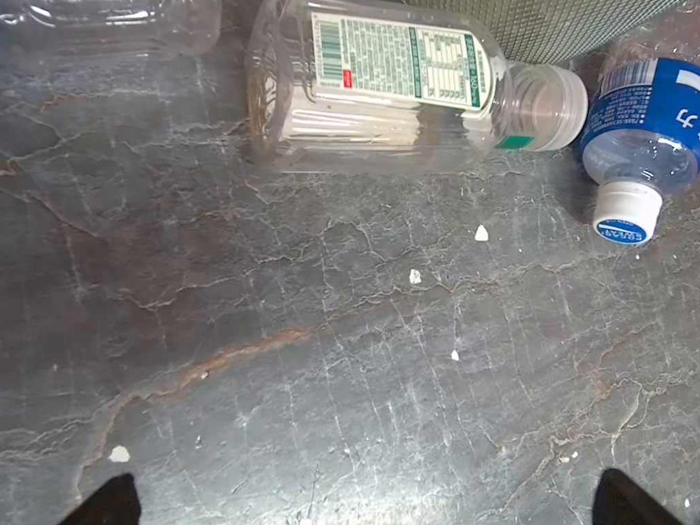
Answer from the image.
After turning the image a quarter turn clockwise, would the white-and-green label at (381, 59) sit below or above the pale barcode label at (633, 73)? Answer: above
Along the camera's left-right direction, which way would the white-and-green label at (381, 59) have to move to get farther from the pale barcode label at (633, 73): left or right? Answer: left
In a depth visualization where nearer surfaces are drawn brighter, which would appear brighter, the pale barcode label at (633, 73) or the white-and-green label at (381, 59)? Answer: the white-and-green label
